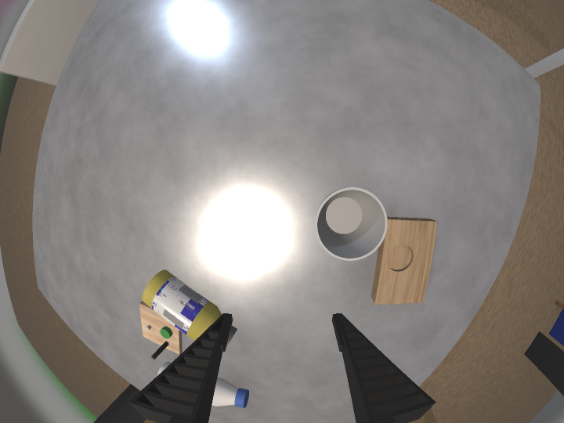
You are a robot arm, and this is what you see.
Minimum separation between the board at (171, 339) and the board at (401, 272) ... 24.6 cm
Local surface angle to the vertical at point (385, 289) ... 90°
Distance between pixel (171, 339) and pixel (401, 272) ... 31.2 cm
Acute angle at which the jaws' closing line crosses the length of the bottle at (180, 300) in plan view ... 30°
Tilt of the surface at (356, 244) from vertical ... 9°
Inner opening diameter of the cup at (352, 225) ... 5.3 cm
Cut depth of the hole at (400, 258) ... 0.5 cm
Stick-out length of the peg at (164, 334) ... 0.8 cm
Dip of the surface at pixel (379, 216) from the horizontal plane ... 86°
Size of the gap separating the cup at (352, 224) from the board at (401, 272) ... 1.4 cm
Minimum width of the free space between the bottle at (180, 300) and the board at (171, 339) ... 2.4 cm
